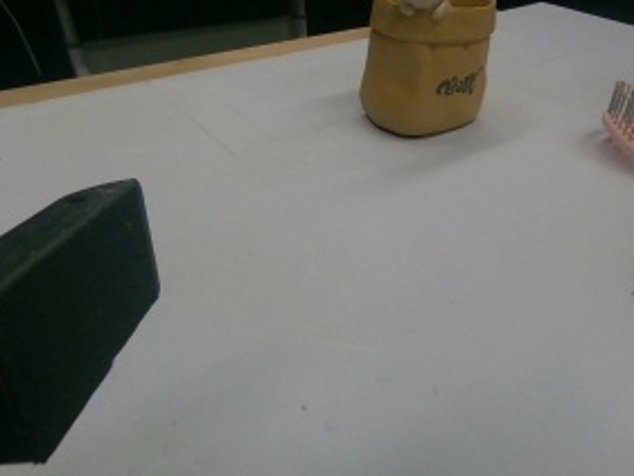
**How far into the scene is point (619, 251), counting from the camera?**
Approx. 212 millimeters

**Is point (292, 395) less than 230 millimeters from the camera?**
Yes

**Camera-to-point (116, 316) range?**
Approx. 79 millimeters

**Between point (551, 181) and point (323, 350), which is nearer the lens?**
Point (323, 350)

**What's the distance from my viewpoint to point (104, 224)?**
Approx. 78 millimeters

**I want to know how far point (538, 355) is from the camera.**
Approx. 168 millimeters

